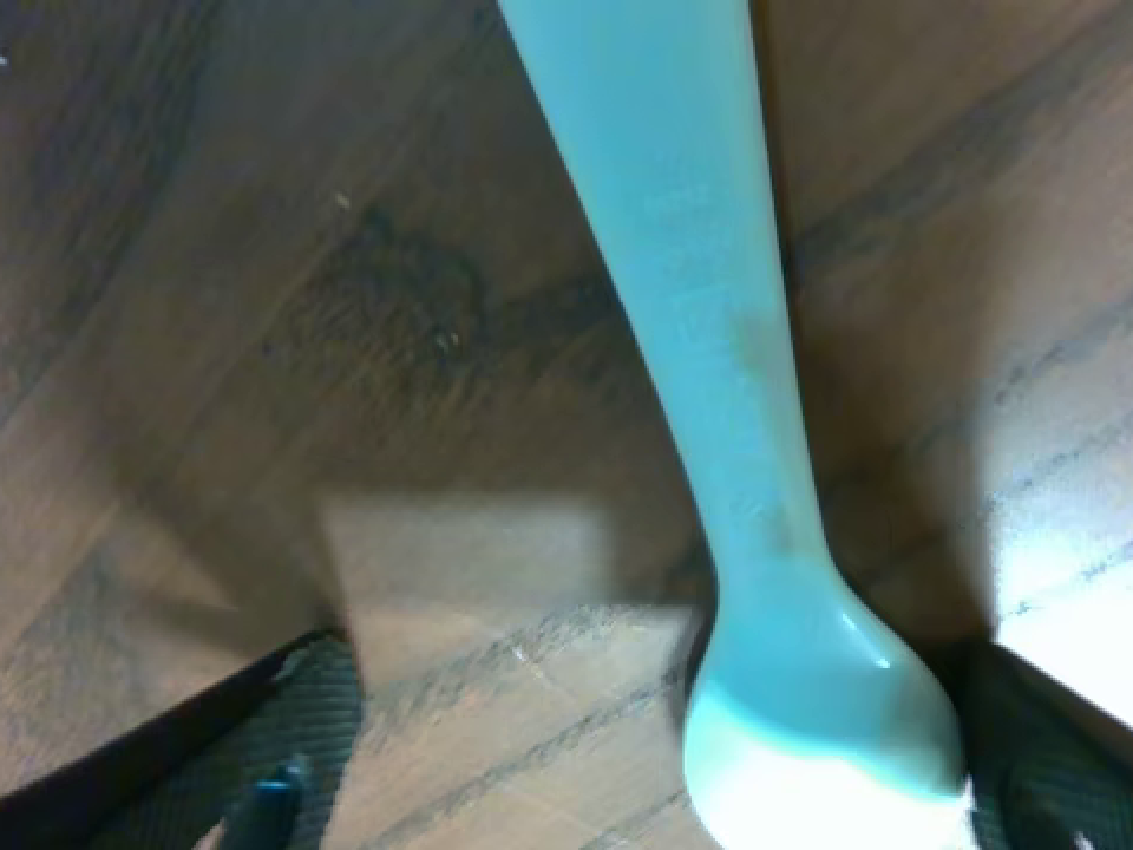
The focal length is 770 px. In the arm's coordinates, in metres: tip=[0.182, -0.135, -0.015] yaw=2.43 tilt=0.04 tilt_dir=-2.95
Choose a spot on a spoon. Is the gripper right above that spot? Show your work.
Spoon: at (824, 759)
Going straight down, the gripper lands at: (645, 691)
Error right in the image ≈ 0.021 m
Error up in the image ≈ -0.001 m
Image right, in the arm's axes = (cos(yaw), sin(yaw)) = (cos(2.43), sin(2.43)) = (-0.757, 0.653)
Image up, in the arm's axes = (-sin(yaw), cos(yaw)) = (-0.653, -0.757)
Move = error right * image right + error up * image up = 0.021 * (-0.757, 0.653) + (-0.001) * (-0.653, -0.757) = (-0.015, 0.014) m
Goal = tip + move = (0.182, -0.135) + (-0.015, 0.014) = (0.167, -0.121) m
Length of the move = sqrt((-0.015)^2 + 0.014^2) = 0.021 m
Lined up (within 0.02 m)? 0.021 >= 0.02, so no
